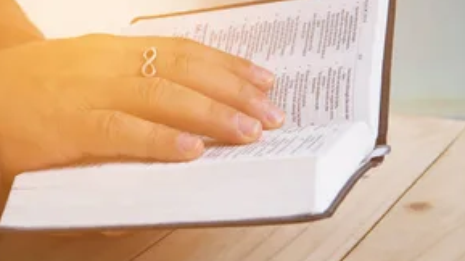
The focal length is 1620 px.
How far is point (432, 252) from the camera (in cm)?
101.9
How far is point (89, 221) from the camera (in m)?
0.907
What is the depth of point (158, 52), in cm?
100.7
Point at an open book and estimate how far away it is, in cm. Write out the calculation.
Position in the image: (272, 165)
Endpoints: (2, 229), (391, 42)
Size in pixels = √((391 - 2)² + (229 - 42)²) = 432 px
Actual size ≈ 25.0 cm
Depth = focal length · actual size / size in pixels = 1620 · 25.0 / 432 = 93.8 cm
